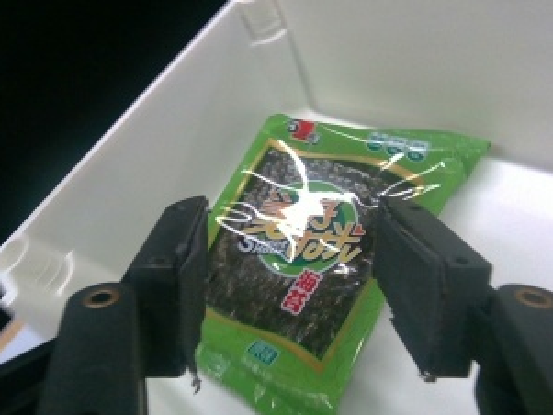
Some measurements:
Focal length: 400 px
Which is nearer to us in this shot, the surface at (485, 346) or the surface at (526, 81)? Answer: the surface at (485, 346)
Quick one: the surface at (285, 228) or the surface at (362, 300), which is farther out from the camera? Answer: the surface at (285, 228)
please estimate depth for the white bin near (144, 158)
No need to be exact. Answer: 20 cm
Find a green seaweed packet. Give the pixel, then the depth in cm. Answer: (307, 261), 18 cm
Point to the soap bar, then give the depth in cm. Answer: not in view
